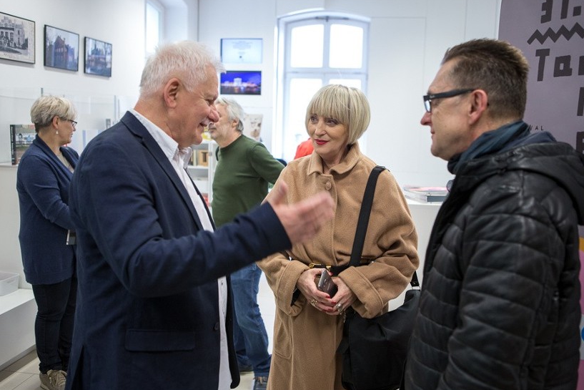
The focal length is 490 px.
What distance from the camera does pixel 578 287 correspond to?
108 cm

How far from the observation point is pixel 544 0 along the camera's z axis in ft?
6.81

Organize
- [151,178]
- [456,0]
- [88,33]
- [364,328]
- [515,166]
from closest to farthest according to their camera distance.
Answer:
[515,166], [151,178], [364,328], [88,33], [456,0]

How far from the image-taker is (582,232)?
197 cm

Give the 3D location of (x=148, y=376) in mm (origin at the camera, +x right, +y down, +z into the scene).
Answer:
(-362, 457, 1242)

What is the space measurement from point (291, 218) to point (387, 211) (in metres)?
0.84

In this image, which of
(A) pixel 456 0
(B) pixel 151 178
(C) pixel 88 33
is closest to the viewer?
(B) pixel 151 178

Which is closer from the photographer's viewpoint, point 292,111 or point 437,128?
point 437,128

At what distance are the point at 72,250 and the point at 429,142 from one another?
6223 mm

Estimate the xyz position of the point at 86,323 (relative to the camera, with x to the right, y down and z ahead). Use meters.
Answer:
(-0.53, 0.33, 1.28)

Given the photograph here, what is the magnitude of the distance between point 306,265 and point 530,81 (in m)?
1.27

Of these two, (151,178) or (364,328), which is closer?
(151,178)

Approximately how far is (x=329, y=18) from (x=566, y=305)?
8.40 m

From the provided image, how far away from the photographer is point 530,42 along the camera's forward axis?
215 centimetres

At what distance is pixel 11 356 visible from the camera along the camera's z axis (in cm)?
327

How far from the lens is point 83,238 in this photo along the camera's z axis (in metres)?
1.25

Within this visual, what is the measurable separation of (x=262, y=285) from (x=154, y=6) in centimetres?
482

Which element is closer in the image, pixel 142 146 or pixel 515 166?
pixel 515 166

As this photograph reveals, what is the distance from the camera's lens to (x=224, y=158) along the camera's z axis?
313 centimetres

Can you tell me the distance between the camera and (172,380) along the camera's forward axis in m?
1.27

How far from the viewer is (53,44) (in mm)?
4929

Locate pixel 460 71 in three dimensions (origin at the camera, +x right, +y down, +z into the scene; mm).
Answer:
(403, -295, 1179)

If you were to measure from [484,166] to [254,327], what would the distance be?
2197 millimetres
